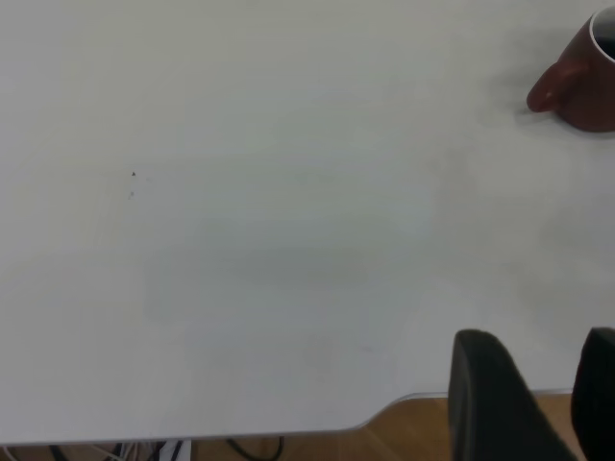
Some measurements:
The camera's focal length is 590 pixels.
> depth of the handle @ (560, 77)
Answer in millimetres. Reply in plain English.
The camera sees the handle @ (560, 77) at a depth of 522 millimetres.
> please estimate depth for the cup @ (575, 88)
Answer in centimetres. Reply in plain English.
The cup @ (575, 88) lies at roughly 53.8 centimetres from the camera.
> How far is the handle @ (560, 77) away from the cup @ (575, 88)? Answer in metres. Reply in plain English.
The distance separating the handle @ (560, 77) and the cup @ (575, 88) is roughly 0.026 metres.
